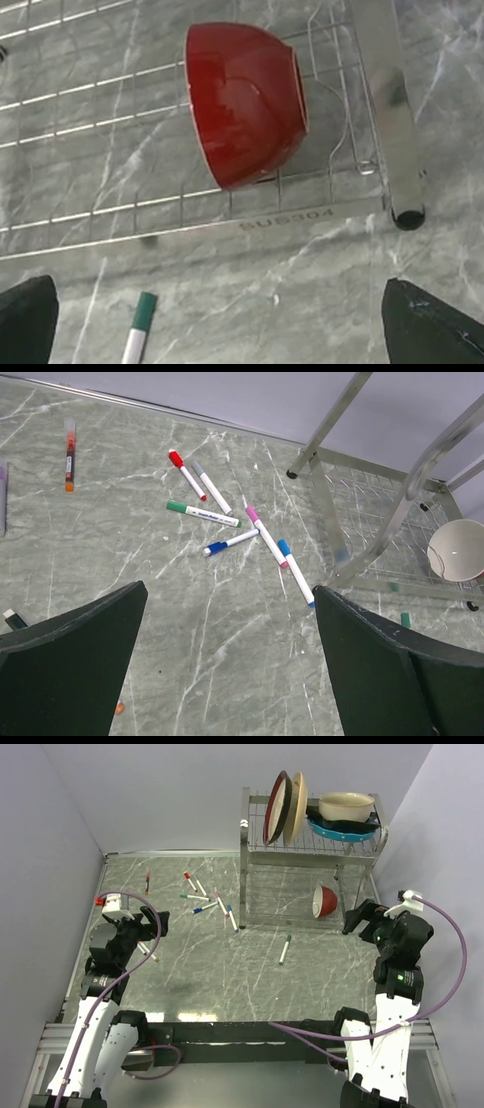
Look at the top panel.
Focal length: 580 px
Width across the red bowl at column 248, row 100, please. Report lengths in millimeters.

72 mm.

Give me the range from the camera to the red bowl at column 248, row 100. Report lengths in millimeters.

345 mm.

